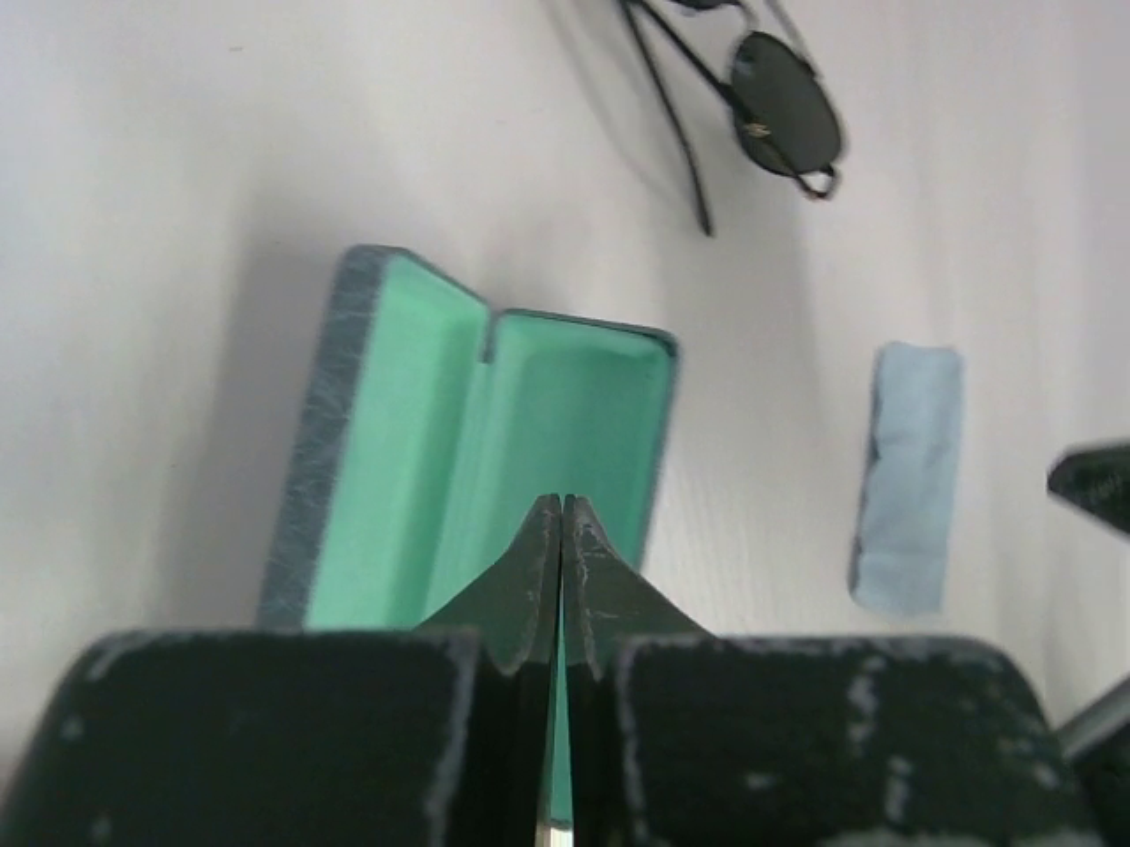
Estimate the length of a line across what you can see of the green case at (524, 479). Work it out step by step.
True size: about 10.9 cm
Opposite edges: (299, 430), (651, 507)
Size in pixels = sqrt((651 - 299)^2 + (507 - 430)^2) = 360 px
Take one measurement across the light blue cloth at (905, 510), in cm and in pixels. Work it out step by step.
True size: about 14.0 cm
Opposite edges: (895, 613), (923, 348)
Size in pixels = sqrt((923 - 895)^2 + (613 - 348)^2) = 266 px
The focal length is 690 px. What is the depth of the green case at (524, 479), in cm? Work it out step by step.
Distance = focal length * true size / size in pixels = 690 * 10.9 / 360 = 20.9 cm
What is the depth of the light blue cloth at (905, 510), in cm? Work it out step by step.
Distance = focal length * true size / size in pixels = 690 * 14.0 / 266 = 36.3 cm
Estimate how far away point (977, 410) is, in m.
0.385
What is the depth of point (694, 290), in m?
0.288
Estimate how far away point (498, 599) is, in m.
0.089
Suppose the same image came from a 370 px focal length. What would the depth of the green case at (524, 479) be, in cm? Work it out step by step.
Distance = focal length * true size / size in pixels = 370 * 10.9 / 360 = 11.2 cm
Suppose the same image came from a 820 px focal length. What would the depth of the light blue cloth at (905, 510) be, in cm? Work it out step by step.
Distance = focal length * true size / size in pixels = 820 * 14.0 / 266 = 43.2 cm
